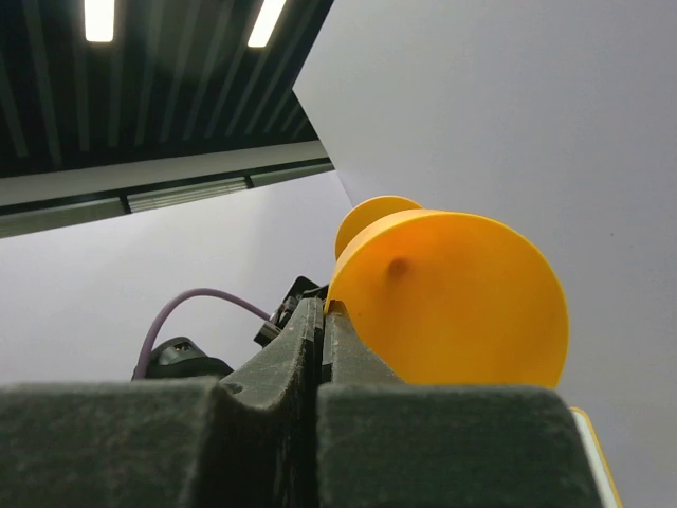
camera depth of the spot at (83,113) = 2.074 m
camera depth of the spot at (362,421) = 0.031 m
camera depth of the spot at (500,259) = 0.165 m
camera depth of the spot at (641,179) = 0.554 m
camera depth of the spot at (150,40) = 1.825 m
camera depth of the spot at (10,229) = 2.210 m
